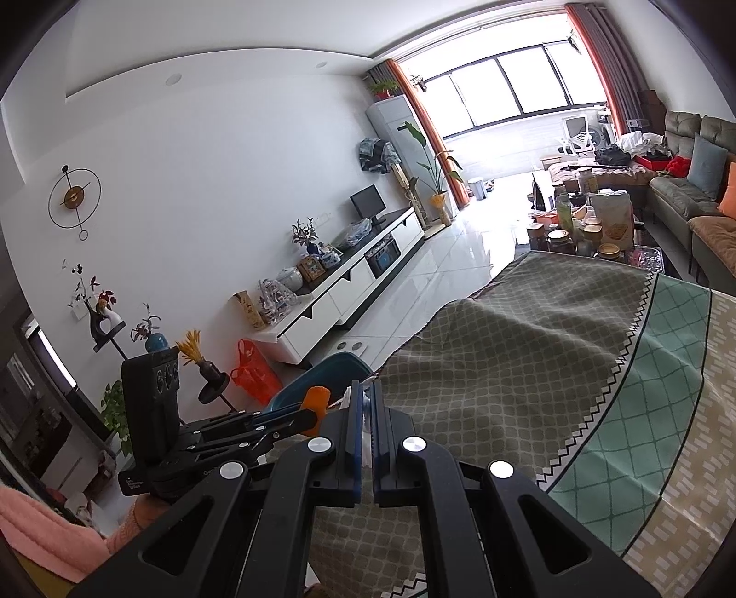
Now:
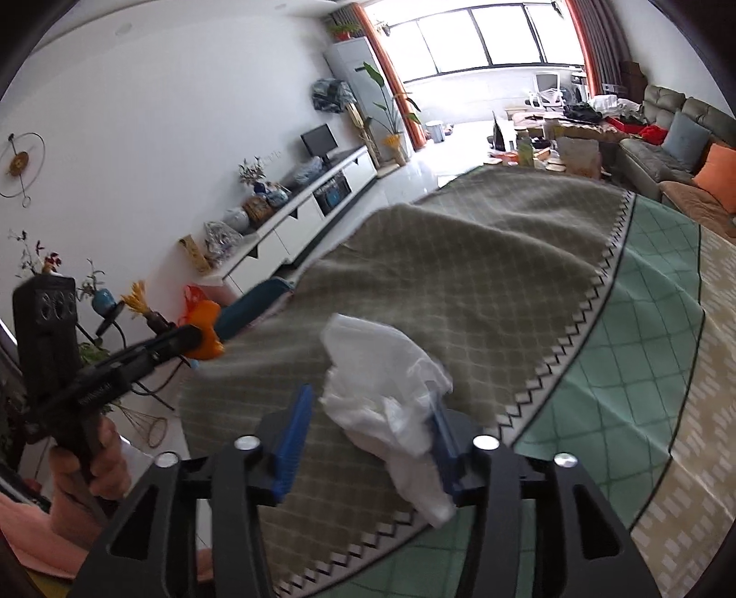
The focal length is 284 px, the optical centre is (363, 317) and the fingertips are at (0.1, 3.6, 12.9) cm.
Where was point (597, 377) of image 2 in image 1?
[609, 444]
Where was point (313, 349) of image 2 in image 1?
[401, 428]
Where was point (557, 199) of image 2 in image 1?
[591, 290]
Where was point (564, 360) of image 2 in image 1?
[586, 433]
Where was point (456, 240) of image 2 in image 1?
[510, 338]
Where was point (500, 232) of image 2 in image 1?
[545, 330]
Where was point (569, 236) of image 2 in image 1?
[598, 329]
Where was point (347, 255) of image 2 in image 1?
[422, 346]
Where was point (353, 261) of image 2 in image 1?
[427, 352]
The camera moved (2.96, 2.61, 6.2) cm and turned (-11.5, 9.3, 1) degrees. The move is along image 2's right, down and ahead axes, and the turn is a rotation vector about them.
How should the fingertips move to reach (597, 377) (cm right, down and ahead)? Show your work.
In image 1: (609, 444)
Lens distortion: too large to triangulate
Depth ≈ 11.1 cm
Right of the camera ≈ 12.6 cm
Down from the camera ≈ 3.3 cm
From the fingertips = (right, down, depth) − fingertips = (12.6, 3.3, 11.1) − (0.1, 3.6, 12.9) = (12.5, -0.3, -1.8) cm
Would the fingertips close on that exact spot? no
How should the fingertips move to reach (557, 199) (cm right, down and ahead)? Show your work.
In image 1: (591, 290)
Lens distortion: too large to triangulate
Depth ≈ 20.9 cm
Right of the camera ≈ 18.8 cm
Down from the camera ≈ -11.4 cm
From the fingertips = (right, down, depth) − fingertips = (18.8, -11.4, 20.9) − (0.1, 3.6, 12.9) = (18.7, -15.0, 8.0) cm
Would the fingertips close on that exact spot? no
